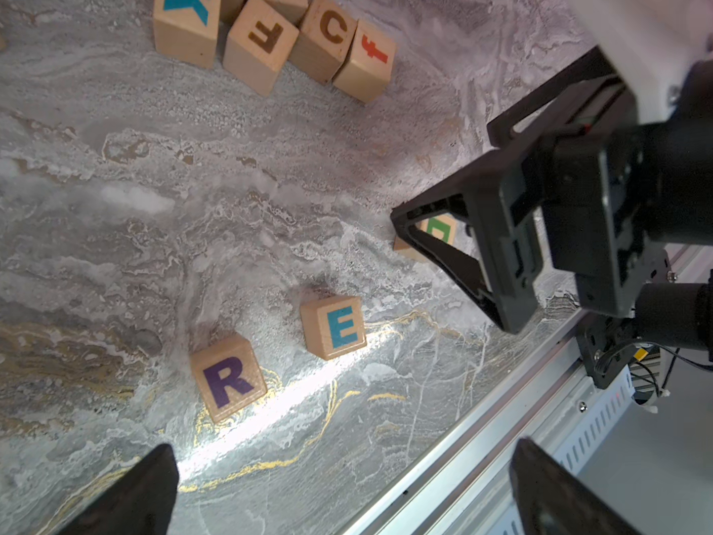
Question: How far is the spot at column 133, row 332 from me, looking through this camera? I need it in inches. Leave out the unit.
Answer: 6.9

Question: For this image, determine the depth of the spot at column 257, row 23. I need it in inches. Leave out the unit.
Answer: 7.1

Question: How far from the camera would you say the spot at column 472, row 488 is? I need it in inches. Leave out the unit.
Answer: 11.1

